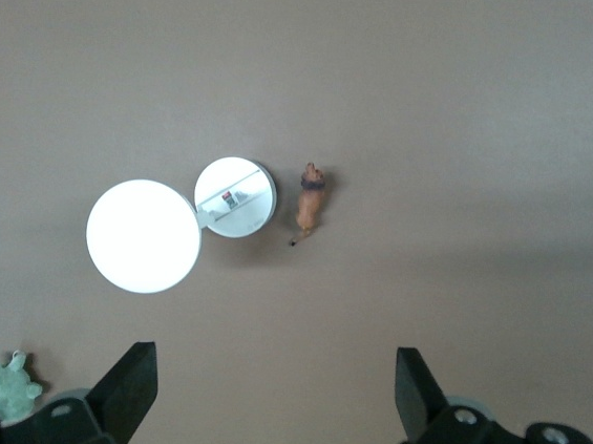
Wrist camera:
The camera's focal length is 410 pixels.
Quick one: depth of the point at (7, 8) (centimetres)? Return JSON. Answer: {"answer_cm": 64.0}
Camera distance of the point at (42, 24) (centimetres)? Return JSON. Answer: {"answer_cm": 63.7}
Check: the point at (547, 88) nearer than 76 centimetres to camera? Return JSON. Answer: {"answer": true}
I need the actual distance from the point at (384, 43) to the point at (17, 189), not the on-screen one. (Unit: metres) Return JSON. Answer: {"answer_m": 0.633}
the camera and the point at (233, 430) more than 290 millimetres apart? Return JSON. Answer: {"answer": true}
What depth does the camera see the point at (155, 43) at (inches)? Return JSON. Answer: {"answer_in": 24.4}
